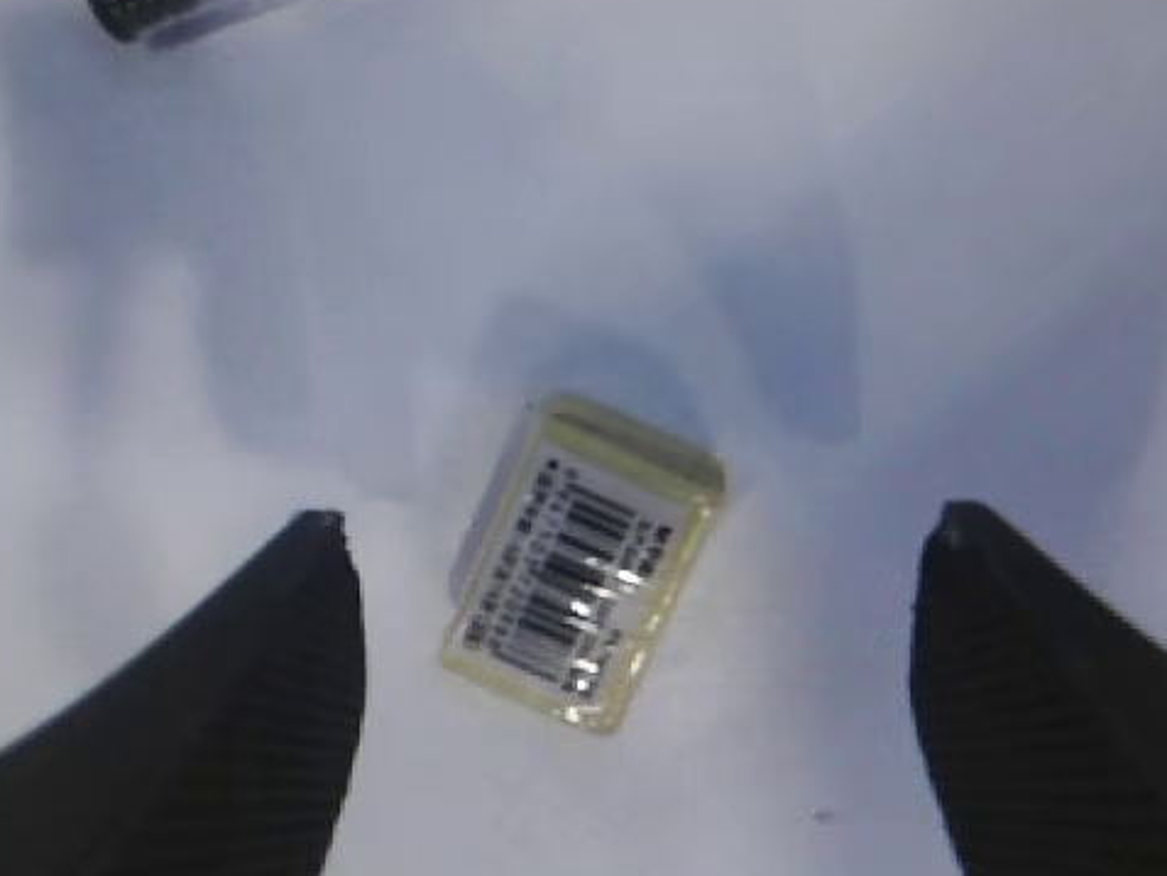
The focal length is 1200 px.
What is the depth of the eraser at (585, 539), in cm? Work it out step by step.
Actual size: about 3.3 cm
Edges: (514, 697), (640, 418)
Size in the image = sqrt((640 - 514)^2 + (697 - 418)^2) = 306 px
Distance = focal length * actual size / size in the image = 1200 * 3.3 / 306 = 12.9 cm
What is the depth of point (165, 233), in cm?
14.1
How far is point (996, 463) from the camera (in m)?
0.139
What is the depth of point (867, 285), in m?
0.136
